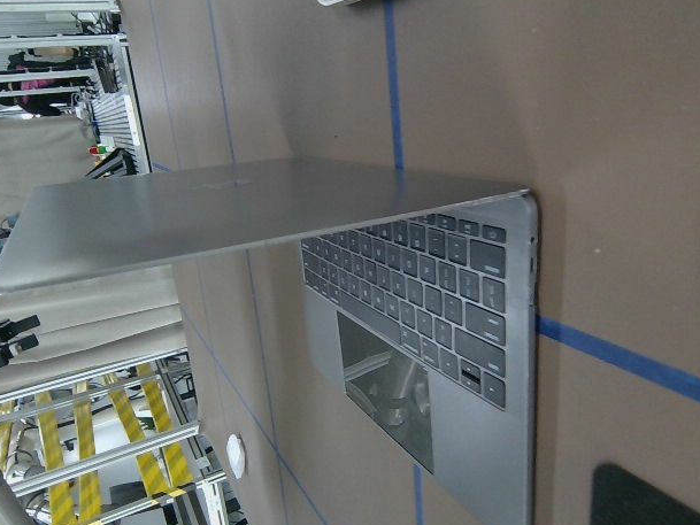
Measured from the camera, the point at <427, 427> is 14.7in away.
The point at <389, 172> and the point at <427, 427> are 7.1in apart.
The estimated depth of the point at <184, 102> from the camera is 33.9in.
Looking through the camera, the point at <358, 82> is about 14.3in away.
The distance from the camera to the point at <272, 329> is 27.0in.
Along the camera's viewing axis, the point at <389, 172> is 12.9in out.
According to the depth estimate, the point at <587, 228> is 8.8in from the camera.
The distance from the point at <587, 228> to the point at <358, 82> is 7.9in.
